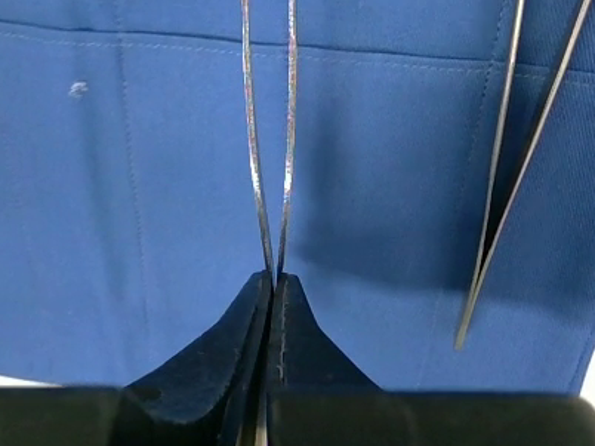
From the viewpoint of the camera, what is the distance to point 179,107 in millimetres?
145

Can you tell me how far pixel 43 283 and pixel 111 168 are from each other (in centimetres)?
5.3

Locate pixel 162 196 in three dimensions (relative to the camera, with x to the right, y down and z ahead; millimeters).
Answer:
(-37, -7, 160)

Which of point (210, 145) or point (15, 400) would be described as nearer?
point (15, 400)

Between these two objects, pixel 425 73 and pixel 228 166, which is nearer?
pixel 425 73

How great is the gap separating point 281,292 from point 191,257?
4.9cm

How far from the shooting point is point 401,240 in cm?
15.4

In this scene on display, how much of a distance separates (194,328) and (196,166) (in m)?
0.057

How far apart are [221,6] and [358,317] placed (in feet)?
0.304

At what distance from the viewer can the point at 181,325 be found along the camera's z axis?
0.184 metres

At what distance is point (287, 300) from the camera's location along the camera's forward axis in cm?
12.4

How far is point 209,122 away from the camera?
14.6cm

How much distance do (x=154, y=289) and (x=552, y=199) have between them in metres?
0.115

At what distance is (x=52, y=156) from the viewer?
0.159 meters

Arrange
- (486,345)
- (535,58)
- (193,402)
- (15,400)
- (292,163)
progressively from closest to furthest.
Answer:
(15,400), (193,402), (535,58), (292,163), (486,345)

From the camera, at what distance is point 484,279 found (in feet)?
0.509

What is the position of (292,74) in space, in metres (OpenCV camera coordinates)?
(-0.001, -0.034, 0.133)

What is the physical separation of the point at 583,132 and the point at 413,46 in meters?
0.043

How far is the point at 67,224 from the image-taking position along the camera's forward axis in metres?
0.171

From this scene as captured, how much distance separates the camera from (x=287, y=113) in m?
0.140

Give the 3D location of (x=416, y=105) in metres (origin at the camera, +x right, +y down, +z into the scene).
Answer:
(0.027, -0.027, 0.134)

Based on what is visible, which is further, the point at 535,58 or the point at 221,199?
the point at 221,199

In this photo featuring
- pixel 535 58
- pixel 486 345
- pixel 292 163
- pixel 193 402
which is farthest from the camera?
pixel 486 345
